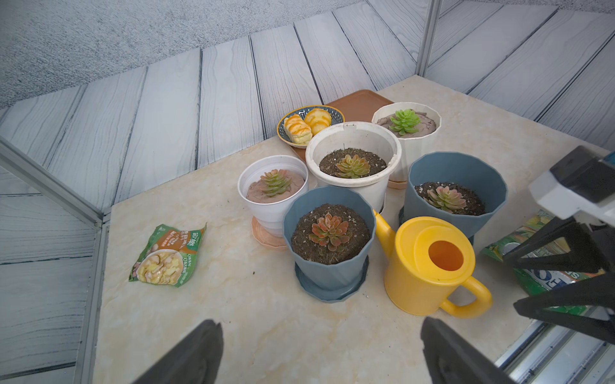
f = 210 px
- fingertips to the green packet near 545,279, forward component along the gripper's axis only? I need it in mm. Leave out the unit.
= 184
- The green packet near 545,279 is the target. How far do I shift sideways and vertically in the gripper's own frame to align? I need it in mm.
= right 357, down 158
